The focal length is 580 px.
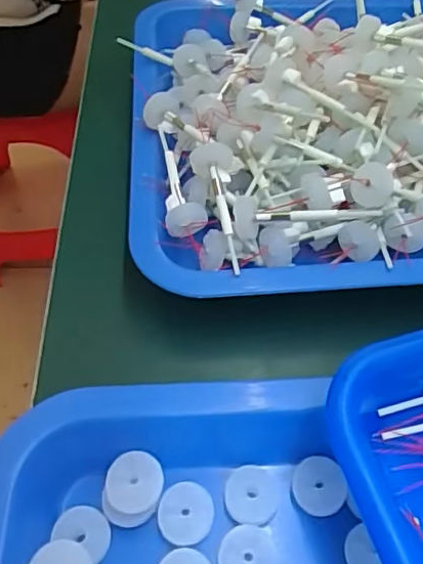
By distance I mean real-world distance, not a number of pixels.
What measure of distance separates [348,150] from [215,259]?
9.0 centimetres

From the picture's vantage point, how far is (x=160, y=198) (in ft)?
0.961

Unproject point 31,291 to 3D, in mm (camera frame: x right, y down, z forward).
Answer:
(-374, 12, 1232)

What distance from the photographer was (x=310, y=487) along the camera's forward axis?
0.779 ft

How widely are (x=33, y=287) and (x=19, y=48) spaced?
22.75 inches

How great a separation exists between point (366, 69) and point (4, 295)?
1087 mm

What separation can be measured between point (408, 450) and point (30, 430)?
0.454 ft

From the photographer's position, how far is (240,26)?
388 millimetres

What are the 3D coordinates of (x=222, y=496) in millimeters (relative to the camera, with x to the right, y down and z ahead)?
(5, 82, 236)

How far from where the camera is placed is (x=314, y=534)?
232mm

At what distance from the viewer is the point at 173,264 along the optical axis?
26.9 cm

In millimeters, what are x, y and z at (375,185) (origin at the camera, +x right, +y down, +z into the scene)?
(78, -47, 267)

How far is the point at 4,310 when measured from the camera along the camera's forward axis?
4.110ft

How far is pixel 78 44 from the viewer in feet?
2.581

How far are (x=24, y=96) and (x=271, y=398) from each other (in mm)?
746

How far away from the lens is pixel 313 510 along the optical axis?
23.5 centimetres

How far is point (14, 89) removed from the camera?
821 millimetres

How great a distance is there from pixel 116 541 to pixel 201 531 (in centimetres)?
3.2
